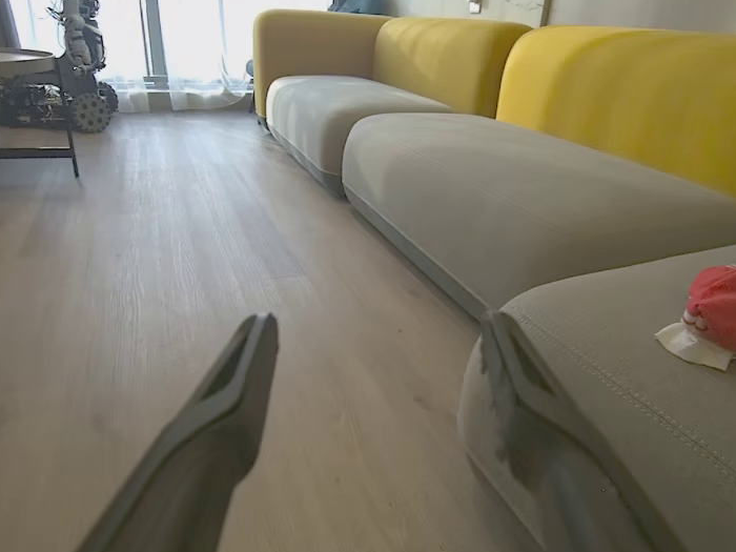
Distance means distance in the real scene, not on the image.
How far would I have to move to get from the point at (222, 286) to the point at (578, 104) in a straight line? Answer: 113 cm
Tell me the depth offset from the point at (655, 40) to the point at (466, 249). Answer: -19 cm
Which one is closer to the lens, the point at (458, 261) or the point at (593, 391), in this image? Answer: the point at (593, 391)
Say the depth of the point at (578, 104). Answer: 148 cm
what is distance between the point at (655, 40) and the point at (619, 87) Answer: 14 cm
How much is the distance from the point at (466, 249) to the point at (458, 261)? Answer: 5 cm
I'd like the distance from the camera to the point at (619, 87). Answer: 134 cm
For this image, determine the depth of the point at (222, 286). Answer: 132 cm
